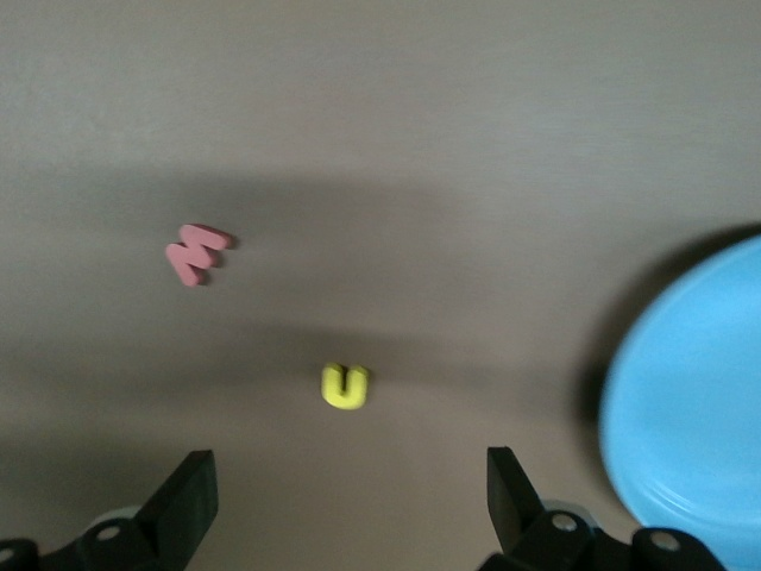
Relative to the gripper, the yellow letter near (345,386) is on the left.
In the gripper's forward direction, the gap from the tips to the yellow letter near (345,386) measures 10.3 centimetres.
